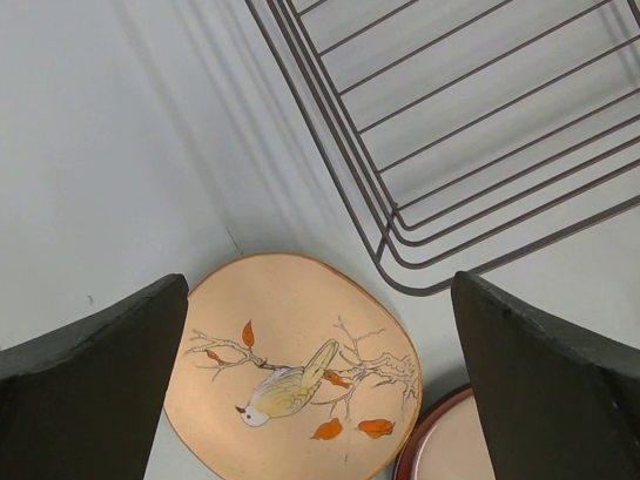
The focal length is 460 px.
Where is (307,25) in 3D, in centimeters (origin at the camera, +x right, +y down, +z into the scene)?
(-0.9, -15.6, 32.8)

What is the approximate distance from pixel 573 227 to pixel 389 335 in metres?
0.156

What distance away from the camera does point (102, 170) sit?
0.368m

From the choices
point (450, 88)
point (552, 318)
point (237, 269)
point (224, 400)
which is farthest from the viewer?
point (224, 400)

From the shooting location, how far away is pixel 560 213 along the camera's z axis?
1.080 feet

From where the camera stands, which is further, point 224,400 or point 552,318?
point 224,400

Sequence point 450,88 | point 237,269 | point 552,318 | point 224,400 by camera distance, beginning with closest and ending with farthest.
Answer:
1. point 552,318
2. point 450,88
3. point 237,269
4. point 224,400

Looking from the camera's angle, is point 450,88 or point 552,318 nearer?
point 552,318

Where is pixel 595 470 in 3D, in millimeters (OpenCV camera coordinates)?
(44, 36, 72)

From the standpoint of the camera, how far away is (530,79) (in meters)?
0.315

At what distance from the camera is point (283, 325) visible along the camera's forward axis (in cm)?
36.3

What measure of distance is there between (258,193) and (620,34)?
0.908ft

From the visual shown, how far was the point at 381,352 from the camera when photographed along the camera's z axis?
353 mm

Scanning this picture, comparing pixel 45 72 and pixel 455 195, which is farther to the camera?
pixel 45 72

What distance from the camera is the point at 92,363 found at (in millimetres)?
91

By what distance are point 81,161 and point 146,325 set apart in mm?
305

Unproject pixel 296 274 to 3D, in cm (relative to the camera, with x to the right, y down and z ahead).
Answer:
(-1.8, 2.5, 34.6)

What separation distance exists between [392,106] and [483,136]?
6.8cm

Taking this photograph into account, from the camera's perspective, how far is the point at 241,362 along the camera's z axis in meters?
0.373

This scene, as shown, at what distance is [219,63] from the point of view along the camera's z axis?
34.2 cm

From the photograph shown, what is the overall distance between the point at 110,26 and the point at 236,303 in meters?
0.234

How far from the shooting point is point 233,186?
357 mm

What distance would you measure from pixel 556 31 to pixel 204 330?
0.339 metres
